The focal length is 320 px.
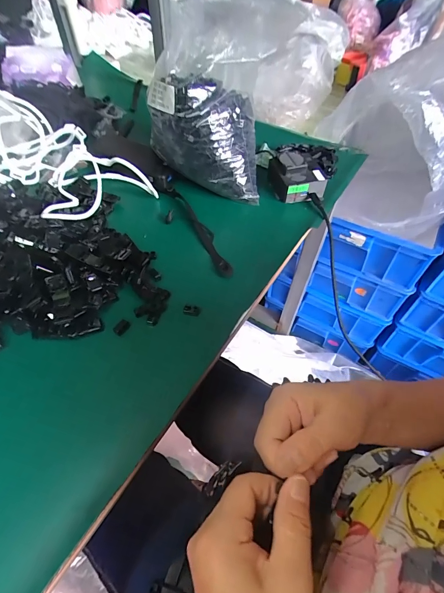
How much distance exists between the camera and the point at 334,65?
0.936m

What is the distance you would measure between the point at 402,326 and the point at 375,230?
342 mm

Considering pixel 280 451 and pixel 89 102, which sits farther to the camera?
pixel 89 102

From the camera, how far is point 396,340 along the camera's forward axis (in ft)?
3.140

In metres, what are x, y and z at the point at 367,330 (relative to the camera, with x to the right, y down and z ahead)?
(0.465, 0.110, 0.995)

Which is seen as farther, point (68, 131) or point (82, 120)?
point (82, 120)

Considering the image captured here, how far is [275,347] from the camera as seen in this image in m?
0.900

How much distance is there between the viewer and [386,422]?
26.2cm

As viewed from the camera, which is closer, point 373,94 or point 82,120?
point 82,120

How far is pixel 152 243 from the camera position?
44.3 centimetres

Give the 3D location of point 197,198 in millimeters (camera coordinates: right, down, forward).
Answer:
(-38, -152, 503)

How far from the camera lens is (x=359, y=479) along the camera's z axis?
0.324 metres

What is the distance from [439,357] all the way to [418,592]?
2.892ft

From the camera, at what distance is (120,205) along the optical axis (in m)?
0.491

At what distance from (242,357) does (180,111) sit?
60.6 centimetres

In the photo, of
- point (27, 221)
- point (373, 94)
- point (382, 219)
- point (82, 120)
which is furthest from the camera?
point (382, 219)

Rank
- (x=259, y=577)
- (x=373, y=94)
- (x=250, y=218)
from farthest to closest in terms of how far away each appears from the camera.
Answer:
(x=373, y=94), (x=250, y=218), (x=259, y=577)

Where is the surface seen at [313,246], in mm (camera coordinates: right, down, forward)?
(244, -132, 841)

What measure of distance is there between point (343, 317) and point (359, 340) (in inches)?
4.07

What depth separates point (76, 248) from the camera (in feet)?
1.272

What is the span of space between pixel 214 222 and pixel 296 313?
24.69 inches

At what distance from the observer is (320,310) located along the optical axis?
40.96 inches

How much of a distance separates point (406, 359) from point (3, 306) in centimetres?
107.6
